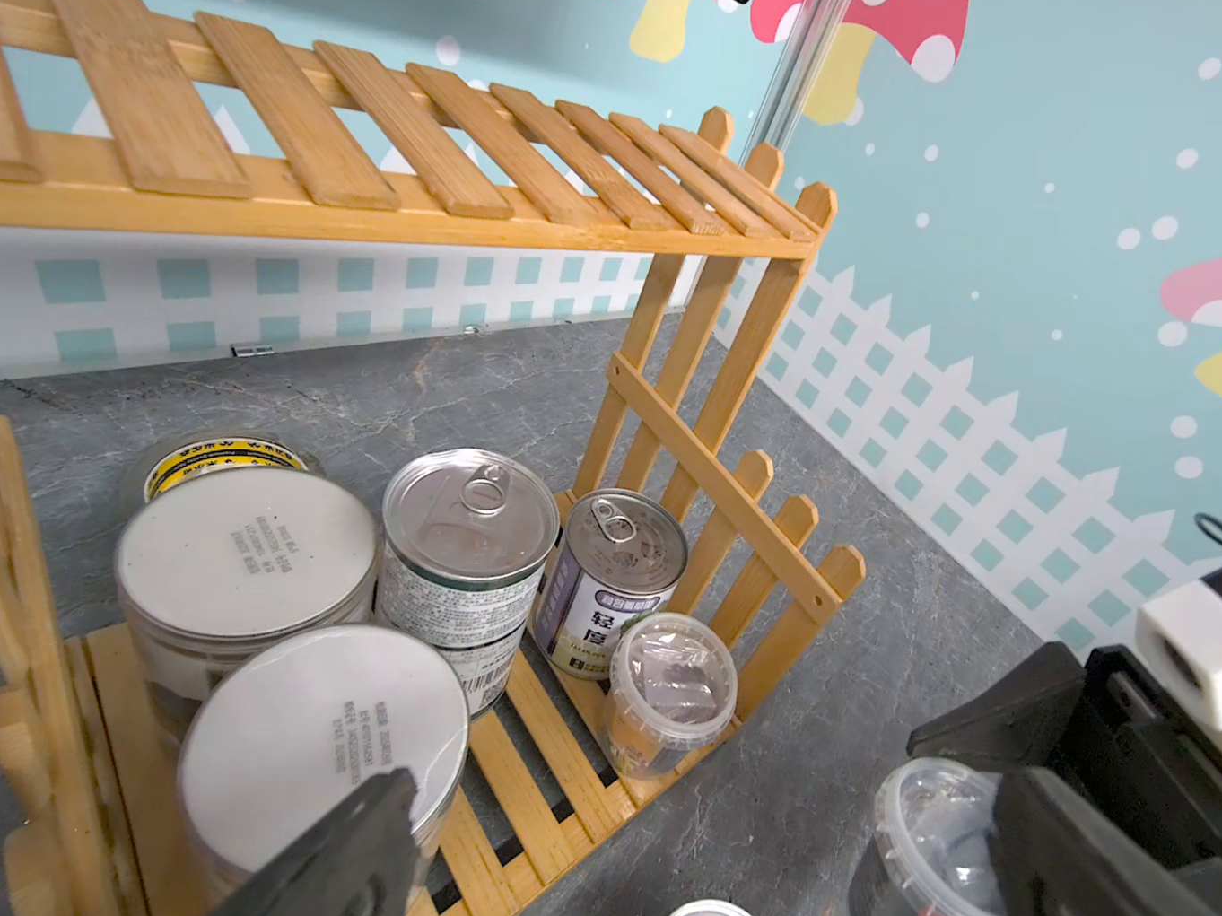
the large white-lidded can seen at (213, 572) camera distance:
22.5 cm
